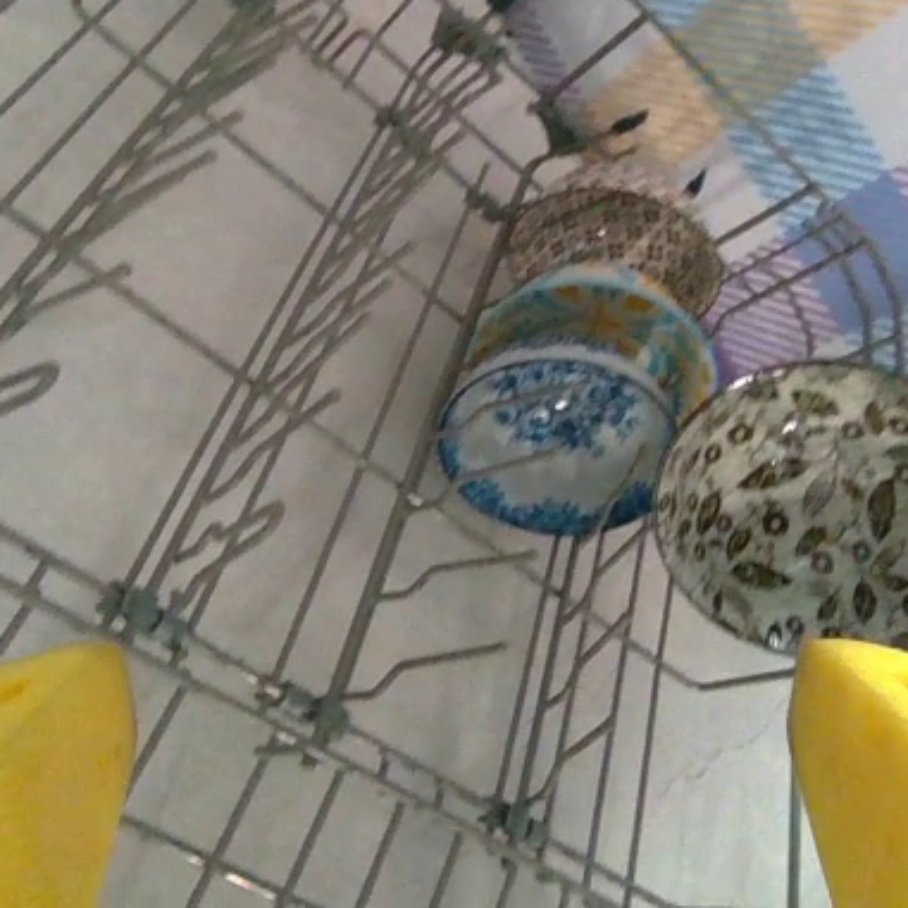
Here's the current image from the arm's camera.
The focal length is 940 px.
In the direction the gripper is pointing, would moving 600 millimetres take the fingertips beyond the brown-patterned bowl near (792, 520)? Write 1 for yes and 0 for no.
1
Relative to the brown-patterned bowl near (792, 520), is the gripper on the right or the left in this photo?
Left.
Would translating the blue-and-white bowl near (554, 442) in the image's +x direction increase its horizontal distance from the gripper? Write 1 for yes and 0 for no.
1
